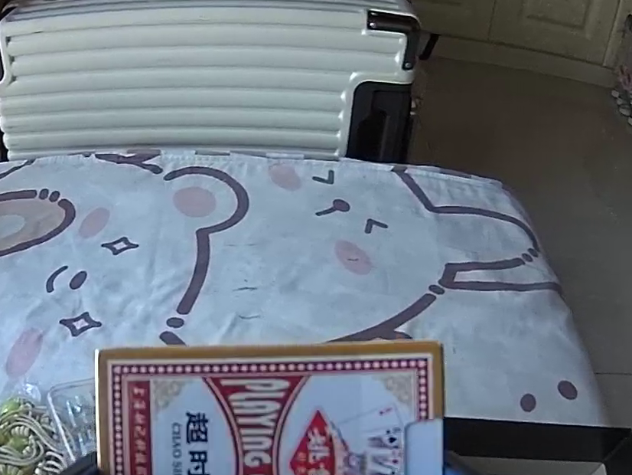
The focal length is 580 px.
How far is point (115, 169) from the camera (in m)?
0.613
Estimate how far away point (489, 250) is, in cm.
52.6
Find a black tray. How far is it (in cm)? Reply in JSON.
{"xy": [546, 442], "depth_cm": 35.4}
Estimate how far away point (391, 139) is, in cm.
64.2
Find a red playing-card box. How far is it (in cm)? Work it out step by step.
Location: (271, 454)
Opposite edges: (99, 463), (443, 456)
Size in the image = √((443 - 99)² + (463 - 456)²) = 344 px
Real size ≈ 7.2 cm
Distance = focal length × real size / size in the image = 580 × 7.2 / 344 = 12.1 cm
